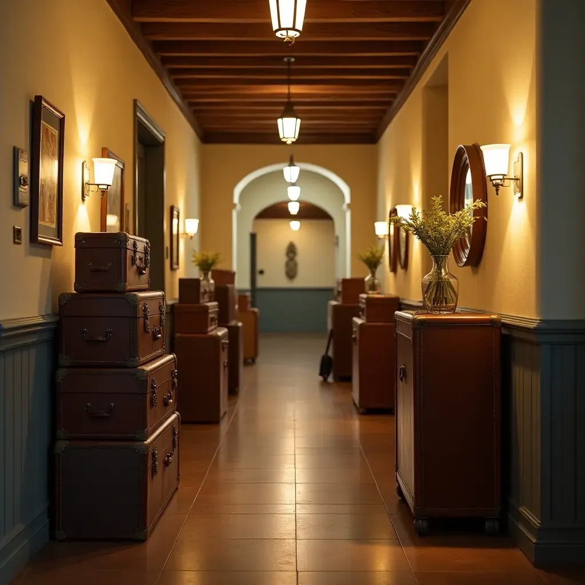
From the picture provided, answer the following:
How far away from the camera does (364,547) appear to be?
12.4 ft

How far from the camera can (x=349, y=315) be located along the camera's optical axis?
32.0ft

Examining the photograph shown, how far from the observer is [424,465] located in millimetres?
4023

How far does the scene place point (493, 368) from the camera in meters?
4.02

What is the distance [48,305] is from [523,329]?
245cm

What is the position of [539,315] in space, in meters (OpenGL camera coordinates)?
(1.19, -0.11, -3.70)

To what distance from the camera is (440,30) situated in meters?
6.51

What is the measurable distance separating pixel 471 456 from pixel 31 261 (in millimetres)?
2463

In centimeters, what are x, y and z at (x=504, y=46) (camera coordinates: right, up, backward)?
(122, 142, -443)

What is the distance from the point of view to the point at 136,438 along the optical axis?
13.0 ft

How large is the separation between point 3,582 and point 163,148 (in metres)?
5.68

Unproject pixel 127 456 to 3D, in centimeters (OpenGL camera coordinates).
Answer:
(-84, -83, -390)

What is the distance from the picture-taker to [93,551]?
3.73 metres

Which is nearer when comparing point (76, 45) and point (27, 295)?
point (27, 295)

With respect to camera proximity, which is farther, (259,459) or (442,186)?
(442,186)

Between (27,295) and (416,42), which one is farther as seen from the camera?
(416,42)

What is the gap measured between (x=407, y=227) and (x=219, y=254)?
15.8 feet

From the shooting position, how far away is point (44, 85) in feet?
13.4

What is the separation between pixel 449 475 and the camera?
402 centimetres

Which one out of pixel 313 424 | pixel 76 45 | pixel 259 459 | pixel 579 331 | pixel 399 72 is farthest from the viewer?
pixel 399 72

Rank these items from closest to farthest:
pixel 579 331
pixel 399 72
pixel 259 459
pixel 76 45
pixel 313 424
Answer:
pixel 579 331 → pixel 76 45 → pixel 259 459 → pixel 313 424 → pixel 399 72

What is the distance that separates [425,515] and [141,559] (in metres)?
1.45

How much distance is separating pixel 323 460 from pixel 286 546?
6.01ft
